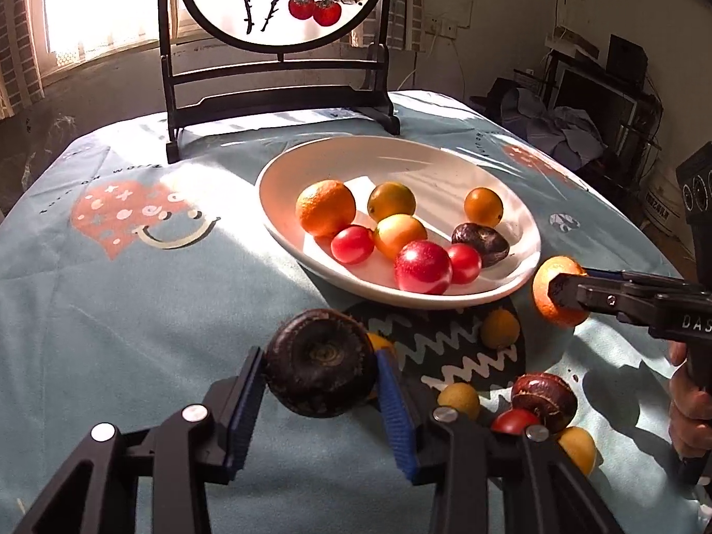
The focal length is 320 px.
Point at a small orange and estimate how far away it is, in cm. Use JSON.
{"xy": [326, 204], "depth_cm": 22.4}
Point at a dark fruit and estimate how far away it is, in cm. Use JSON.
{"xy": [320, 361], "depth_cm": 11.3}
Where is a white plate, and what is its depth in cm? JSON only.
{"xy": [441, 179], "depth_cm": 34.1}
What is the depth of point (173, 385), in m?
0.162
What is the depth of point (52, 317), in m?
0.179
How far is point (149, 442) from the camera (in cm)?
6.7
